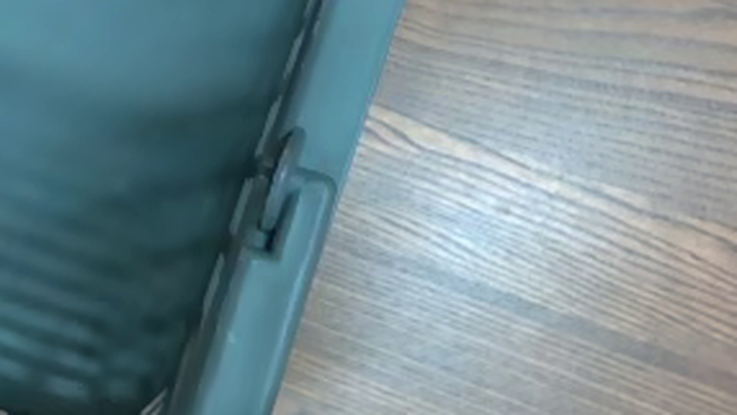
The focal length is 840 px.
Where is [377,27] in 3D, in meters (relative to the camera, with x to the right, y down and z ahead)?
(0.002, -0.038, 0.173)

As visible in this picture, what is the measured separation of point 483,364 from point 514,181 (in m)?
0.097

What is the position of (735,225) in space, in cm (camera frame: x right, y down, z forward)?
(19.8, 0.9, 46.6)

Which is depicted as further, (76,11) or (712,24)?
(712,24)

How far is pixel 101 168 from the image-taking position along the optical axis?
414 millimetres

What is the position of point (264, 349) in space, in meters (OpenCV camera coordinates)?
(-0.020, 0.027, 0.165)

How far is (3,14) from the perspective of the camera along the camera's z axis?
41.0 centimetres

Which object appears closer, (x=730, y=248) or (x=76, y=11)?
(x=76, y=11)

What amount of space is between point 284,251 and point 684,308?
351 millimetres

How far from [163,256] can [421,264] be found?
0.438 feet

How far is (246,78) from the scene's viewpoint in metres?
0.420

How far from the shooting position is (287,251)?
0.167 m

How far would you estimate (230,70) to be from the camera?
1.375 ft

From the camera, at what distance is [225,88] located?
0.419 m

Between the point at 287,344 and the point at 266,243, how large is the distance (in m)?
0.020

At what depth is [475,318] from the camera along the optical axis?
45.2 cm

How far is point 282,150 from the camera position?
172 millimetres

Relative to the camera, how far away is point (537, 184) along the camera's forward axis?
456mm

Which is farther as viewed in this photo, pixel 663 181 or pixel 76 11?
pixel 663 181

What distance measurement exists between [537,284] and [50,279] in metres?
0.249

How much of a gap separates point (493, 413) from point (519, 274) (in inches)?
2.86
